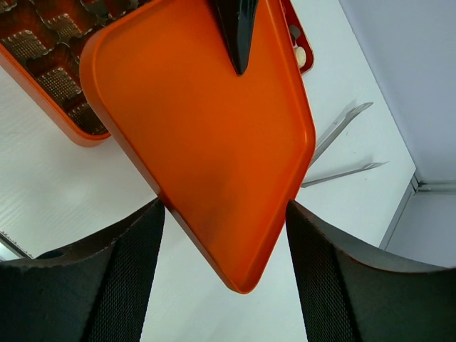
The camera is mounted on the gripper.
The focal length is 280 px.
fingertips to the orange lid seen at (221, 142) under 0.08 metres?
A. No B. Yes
B
